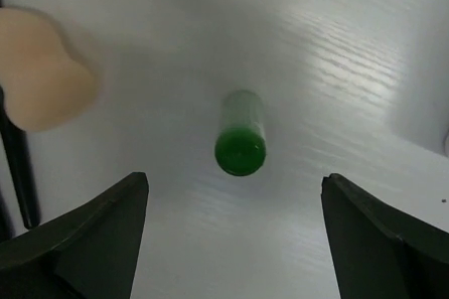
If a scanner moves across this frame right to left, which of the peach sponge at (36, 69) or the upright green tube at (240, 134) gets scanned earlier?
the upright green tube

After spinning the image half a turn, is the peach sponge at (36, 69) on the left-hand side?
no

